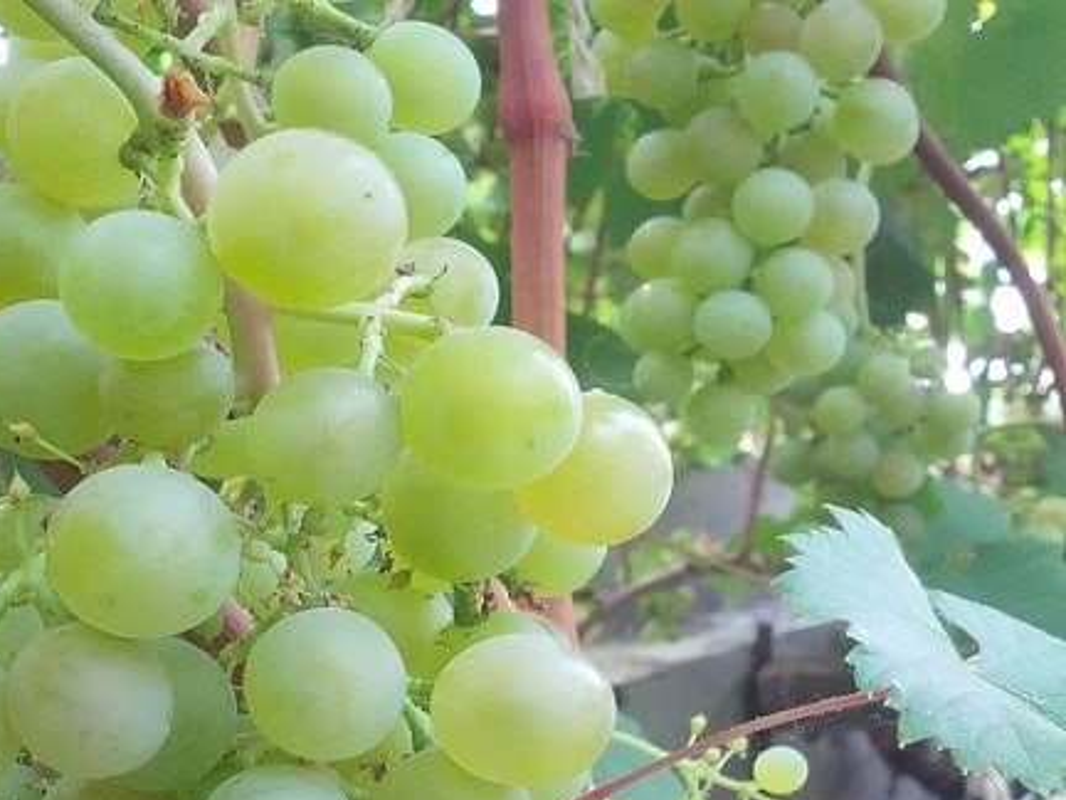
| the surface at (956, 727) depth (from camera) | 27.7 cm |
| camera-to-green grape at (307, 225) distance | 22.8 cm |
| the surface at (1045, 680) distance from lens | 29.8 cm |
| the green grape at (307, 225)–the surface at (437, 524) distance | 3.6 cm |
